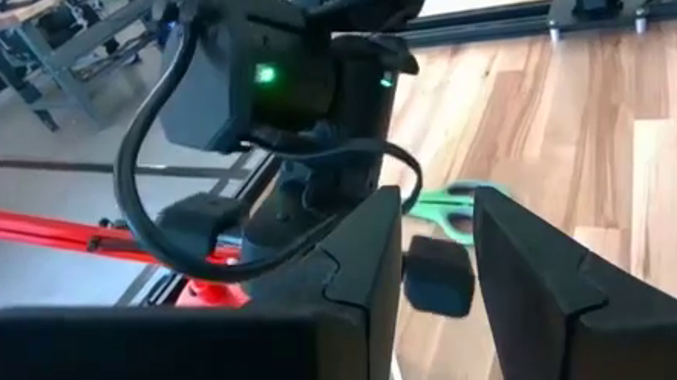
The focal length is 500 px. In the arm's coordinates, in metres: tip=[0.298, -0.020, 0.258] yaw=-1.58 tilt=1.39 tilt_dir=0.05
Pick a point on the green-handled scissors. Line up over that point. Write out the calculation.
Green-handled scissors: pixel (440, 212)
Spot straight below the gripper: below the image
Offset right in the image: about -0.043 m
Offset up in the image: about 0.285 m
Image right, in the arm's axes = (cos(yaw), sin(yaw)) = (cos(-1.58), sin(-1.58)) = (-0.009, -1.000)
Image up, in the arm's axes = (-sin(yaw), cos(yaw)) = (1.000, -0.009)
Move = offset right * image right + offset up * image up = -0.043 * (-0.009, -1.000) + 0.285 * (1.000, -0.009) = (0.285, 0.040) m
New position = tip + move = (0.298, -0.020) + (0.285, 0.040) = (0.583, 0.020) m
Length of the move = sqrt(0.285^2 + 0.040^2) = 0.288 m
Lined up already (within 0.02 m)? 0.288 >= 0.02, so no
